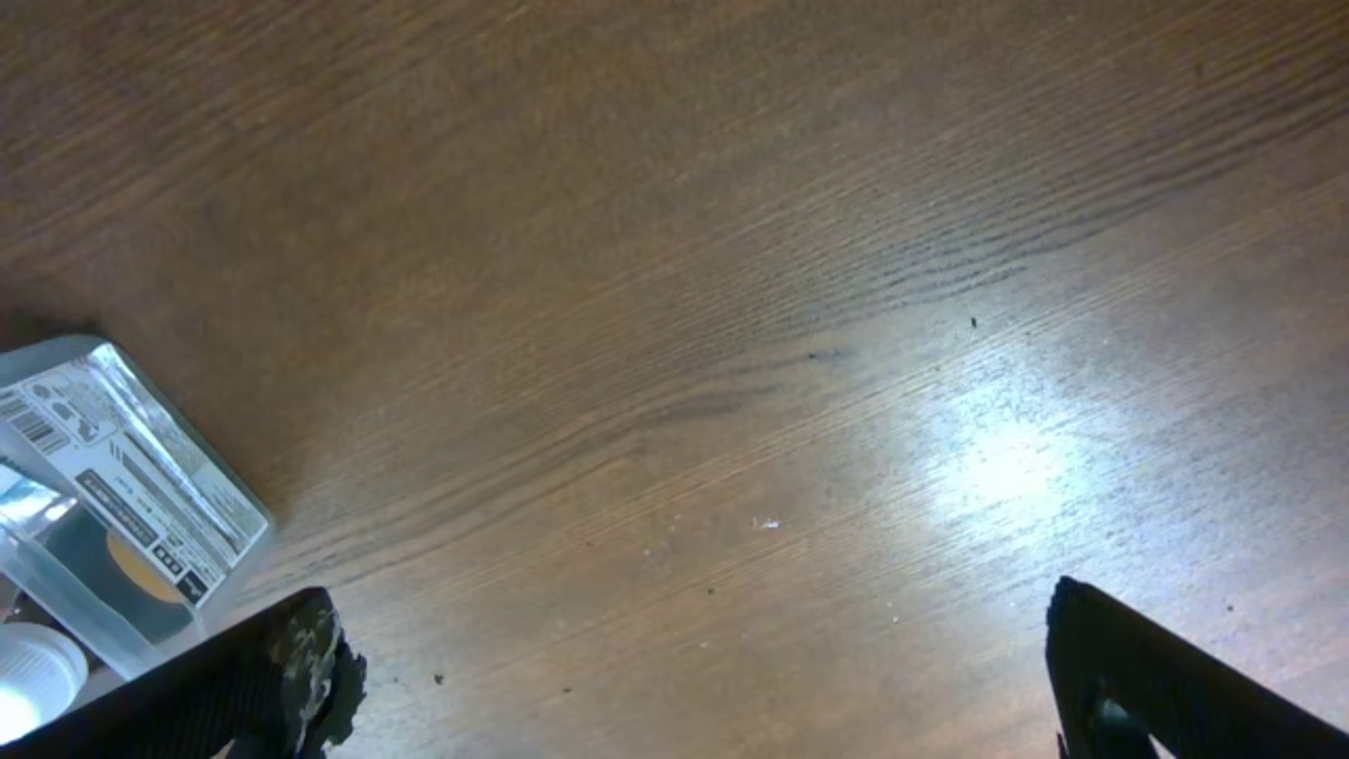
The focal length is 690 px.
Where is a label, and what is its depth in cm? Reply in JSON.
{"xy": [81, 410], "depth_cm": 22.8}
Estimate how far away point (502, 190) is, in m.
0.254
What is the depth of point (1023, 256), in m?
0.275
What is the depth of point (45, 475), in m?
0.209
